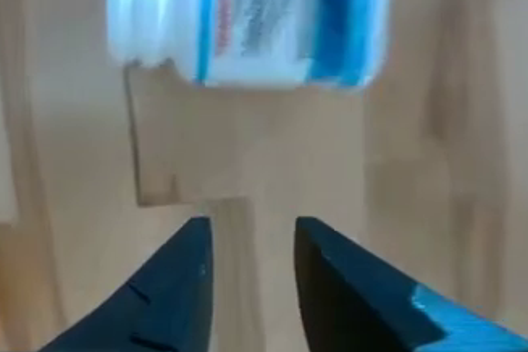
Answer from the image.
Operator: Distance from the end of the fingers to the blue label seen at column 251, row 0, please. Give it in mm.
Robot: 67
